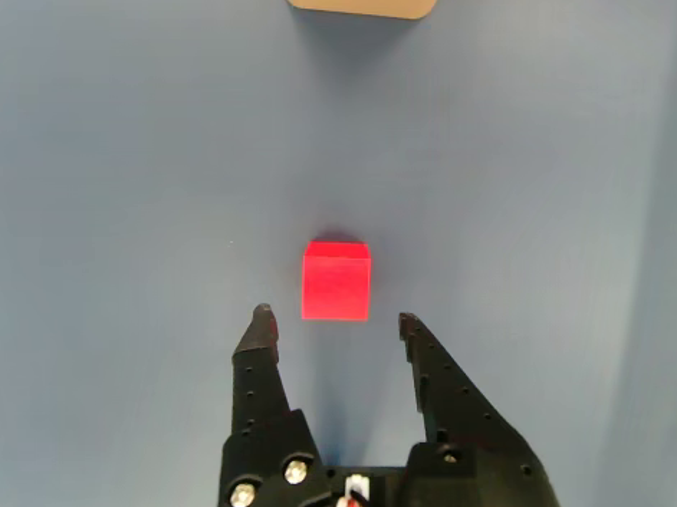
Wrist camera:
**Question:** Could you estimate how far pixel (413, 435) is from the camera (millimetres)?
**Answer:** 211 millimeters

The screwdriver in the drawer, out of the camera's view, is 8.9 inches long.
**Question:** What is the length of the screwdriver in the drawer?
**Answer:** 8.9 inches

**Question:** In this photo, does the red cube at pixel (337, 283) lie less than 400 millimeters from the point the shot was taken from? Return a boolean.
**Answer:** true

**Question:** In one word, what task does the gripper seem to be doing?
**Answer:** Grasping

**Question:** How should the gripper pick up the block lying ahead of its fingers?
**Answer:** Grip it by opposite sides

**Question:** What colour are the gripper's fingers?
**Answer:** Black

